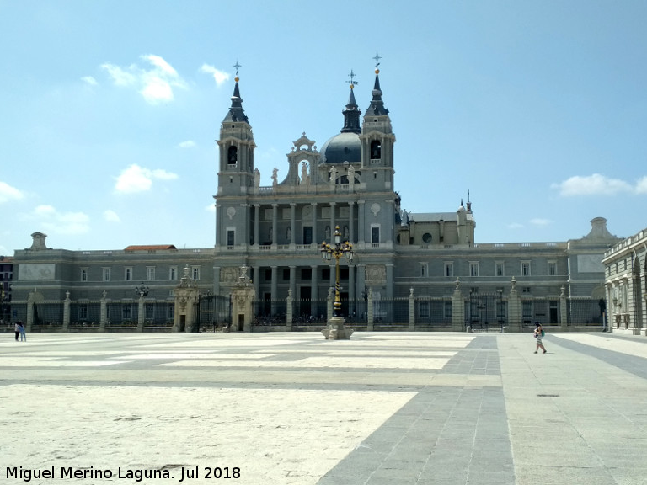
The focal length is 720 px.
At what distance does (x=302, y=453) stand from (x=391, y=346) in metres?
25.1

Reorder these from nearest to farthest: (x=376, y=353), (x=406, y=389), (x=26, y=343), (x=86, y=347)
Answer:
1. (x=406, y=389)
2. (x=376, y=353)
3. (x=86, y=347)
4. (x=26, y=343)

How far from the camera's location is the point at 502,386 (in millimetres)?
14861

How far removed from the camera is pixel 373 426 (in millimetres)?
9743

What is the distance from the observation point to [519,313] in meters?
58.4

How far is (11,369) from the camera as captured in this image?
20.3 metres

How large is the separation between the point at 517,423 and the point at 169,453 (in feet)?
15.5

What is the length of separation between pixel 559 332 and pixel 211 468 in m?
57.4

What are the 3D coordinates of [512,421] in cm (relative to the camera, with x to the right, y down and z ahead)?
(268, 254, 1006)

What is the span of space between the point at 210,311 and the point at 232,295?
461cm

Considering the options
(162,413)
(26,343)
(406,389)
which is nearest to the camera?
(162,413)

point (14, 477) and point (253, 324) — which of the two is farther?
point (253, 324)

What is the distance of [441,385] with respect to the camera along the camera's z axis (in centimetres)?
1511

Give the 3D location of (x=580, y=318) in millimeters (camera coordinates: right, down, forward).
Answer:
(24053, 7156, 66193)

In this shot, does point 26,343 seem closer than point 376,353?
No

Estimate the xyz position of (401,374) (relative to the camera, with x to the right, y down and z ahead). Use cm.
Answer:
(194, 327, 1775)

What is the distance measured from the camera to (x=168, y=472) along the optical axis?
283 inches

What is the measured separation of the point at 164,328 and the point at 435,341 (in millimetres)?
31994

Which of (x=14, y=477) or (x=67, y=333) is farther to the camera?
(x=67, y=333)

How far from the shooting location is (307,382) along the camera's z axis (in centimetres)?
1588

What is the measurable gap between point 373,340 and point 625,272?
80.8 feet

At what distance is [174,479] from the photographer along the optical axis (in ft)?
22.8

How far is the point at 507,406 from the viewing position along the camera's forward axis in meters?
11.7
